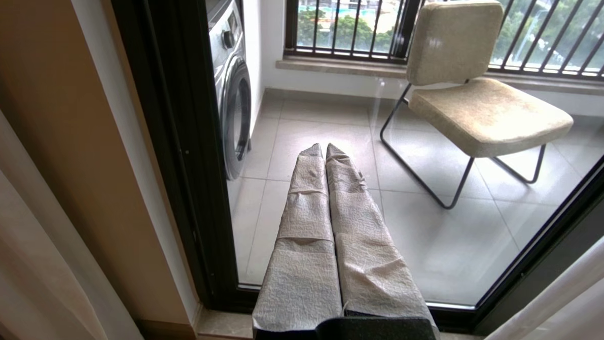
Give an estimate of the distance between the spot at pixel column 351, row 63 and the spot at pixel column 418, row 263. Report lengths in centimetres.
That's roughly 130 centimeters.
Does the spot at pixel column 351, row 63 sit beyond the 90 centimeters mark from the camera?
Yes
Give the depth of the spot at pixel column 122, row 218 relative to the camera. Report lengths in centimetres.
Approximately 68 centimeters.
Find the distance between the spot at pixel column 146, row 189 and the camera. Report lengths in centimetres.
65 centimeters from the camera.
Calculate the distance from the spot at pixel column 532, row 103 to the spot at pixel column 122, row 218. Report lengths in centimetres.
Around 183 centimeters.
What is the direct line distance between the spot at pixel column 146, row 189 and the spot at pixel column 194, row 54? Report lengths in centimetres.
roughly 27 centimeters
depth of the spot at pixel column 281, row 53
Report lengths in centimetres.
Roughly 206 centimeters.
